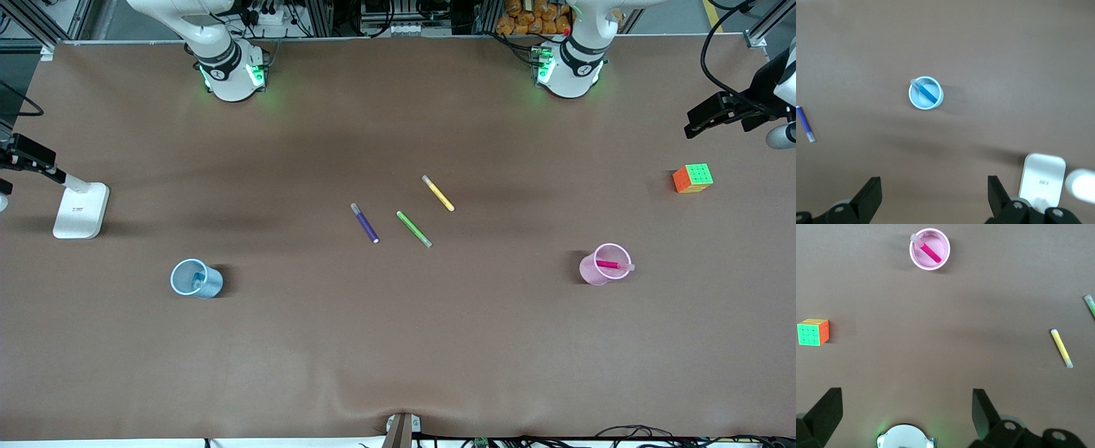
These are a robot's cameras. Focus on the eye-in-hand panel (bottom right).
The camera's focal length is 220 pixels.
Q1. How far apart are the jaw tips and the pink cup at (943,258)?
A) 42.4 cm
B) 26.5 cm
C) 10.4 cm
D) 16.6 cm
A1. A

